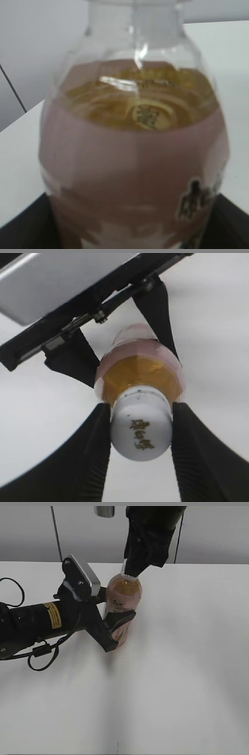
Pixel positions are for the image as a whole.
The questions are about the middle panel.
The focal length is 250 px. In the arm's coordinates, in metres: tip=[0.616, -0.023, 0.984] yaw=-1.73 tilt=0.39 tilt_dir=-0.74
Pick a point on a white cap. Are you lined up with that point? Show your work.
White cap: at (141, 429)
Going straight down, the gripper lands at: (142, 421)
Error right in the image ≈ -0.003 m
Error up in the image ≈ 0.001 m
Image right, in the arm's axes = (cos(yaw), sin(yaw)) = (cos(-1.73), sin(-1.73)) = (-0.159, -0.987)
Image up, in the arm's axes = (-sin(yaw), cos(yaw)) = (0.987, -0.159)
Move = error right · image right + error up · image up = -0.003 · (-0.159, -0.987) + 0.001 · (0.987, -0.159) = (0.001, 0.003) m
New position = tip + move = (0.616, -0.023) + (0.001, 0.003) = (0.617, -0.020) m
Length of the move = √(0.001² + 0.003²) = 0.003 m
Lined up (within 0.02 m)? 0.003 < 0.02, so yes
